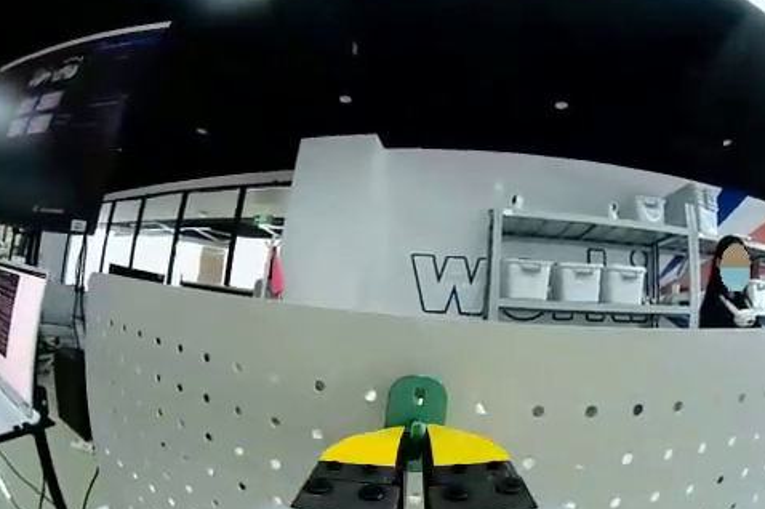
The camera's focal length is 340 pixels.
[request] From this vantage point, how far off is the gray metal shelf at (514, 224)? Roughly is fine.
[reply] About 2208 mm
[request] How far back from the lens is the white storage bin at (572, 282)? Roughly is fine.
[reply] About 1923 mm
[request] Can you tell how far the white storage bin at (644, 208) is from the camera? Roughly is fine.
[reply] About 2014 mm
